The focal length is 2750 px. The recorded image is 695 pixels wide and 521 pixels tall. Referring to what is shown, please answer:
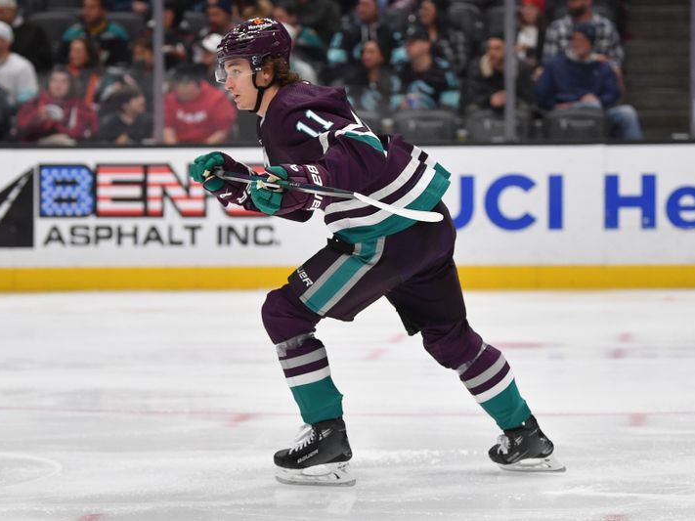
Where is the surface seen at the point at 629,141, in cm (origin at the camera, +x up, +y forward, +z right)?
(74, 1706, 175)

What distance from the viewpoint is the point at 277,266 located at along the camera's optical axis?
17188 millimetres

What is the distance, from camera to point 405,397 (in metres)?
9.33

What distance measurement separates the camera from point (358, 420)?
8461 millimetres

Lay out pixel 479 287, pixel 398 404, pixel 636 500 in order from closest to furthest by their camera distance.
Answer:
1. pixel 636 500
2. pixel 398 404
3. pixel 479 287

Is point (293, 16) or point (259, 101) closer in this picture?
point (259, 101)

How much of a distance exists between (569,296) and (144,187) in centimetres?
288

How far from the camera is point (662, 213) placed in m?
17.0

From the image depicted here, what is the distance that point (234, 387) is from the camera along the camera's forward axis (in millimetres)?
9797

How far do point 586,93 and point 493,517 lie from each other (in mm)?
11658

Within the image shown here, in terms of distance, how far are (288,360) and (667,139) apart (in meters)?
10.6

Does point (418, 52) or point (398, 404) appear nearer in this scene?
point (398, 404)

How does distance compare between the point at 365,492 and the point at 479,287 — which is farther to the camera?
the point at 479,287

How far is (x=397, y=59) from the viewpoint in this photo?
17531 mm

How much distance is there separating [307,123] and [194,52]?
1102 centimetres

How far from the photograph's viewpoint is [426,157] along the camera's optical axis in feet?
22.4

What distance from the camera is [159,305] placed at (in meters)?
15.5

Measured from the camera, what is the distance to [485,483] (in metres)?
6.64

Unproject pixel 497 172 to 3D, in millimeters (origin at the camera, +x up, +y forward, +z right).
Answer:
(546, 17062, 928)

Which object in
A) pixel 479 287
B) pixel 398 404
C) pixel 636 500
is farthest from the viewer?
pixel 479 287

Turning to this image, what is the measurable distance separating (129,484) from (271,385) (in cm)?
326

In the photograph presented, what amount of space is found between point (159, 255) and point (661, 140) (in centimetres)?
320

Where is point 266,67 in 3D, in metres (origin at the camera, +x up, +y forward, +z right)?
(0.46, 6.60, -0.19)
